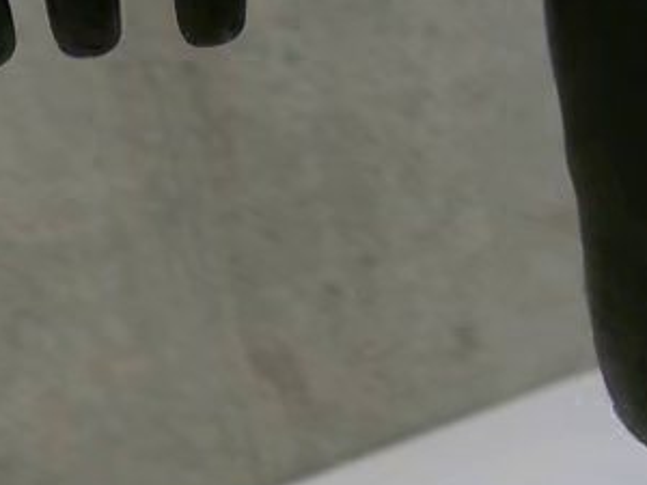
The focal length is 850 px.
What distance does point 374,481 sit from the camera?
2.290 feet

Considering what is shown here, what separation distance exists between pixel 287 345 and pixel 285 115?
0.639 ft

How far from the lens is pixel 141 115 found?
0.671 metres

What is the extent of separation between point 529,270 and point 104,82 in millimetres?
422

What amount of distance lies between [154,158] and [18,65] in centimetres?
12.5

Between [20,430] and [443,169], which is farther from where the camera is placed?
[443,169]

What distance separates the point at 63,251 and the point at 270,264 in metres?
0.172

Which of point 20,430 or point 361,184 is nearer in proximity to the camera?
point 20,430

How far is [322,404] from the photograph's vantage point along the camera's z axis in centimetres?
73.8

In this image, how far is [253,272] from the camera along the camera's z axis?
71.1 centimetres

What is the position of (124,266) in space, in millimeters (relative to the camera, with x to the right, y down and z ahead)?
(-160, 19, 669)

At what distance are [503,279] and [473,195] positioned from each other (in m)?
0.084

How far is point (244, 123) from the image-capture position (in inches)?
27.72

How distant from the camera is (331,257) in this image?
0.738m

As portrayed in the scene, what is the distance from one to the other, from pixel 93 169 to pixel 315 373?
0.257m

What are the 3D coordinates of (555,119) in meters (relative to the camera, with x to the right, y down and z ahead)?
(0.212, -0.112, 0.821)

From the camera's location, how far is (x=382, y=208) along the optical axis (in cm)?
75.5

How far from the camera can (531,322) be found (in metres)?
0.818

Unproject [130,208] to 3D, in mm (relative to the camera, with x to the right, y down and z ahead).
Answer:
(-155, -27, 669)

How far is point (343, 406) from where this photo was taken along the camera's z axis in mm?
747

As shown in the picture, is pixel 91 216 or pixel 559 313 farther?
pixel 559 313
